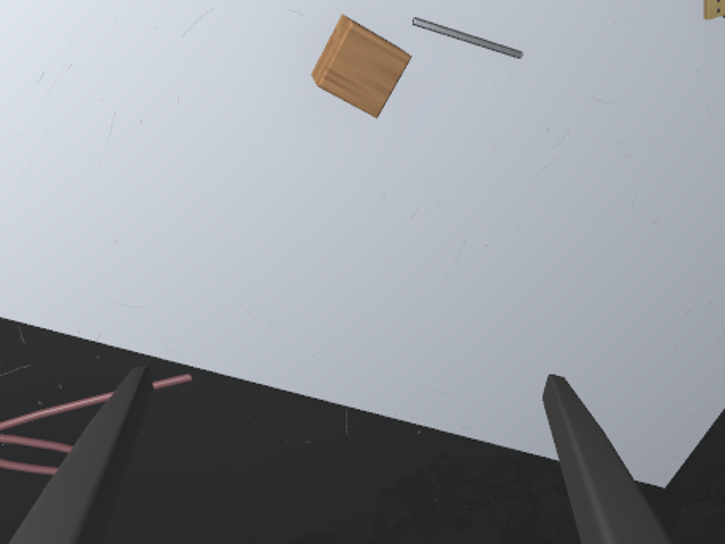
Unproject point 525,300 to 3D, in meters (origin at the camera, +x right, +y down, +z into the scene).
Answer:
(0.104, 0.018, 0.430)

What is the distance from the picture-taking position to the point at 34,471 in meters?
0.42

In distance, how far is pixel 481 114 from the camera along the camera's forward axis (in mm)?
371

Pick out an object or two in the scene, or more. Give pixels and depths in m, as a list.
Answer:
- block [359,67]: 0.316 m

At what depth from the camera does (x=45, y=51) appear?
12.65 inches

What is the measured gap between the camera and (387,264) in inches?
15.84

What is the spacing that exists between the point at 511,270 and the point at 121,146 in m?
0.24

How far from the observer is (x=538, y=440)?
19.08 inches

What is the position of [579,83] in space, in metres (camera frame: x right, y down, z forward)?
(0.120, -0.104, 0.372)

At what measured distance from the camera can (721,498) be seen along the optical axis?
5.527ft

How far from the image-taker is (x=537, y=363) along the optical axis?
1.489 feet

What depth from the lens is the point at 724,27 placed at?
0.37 m
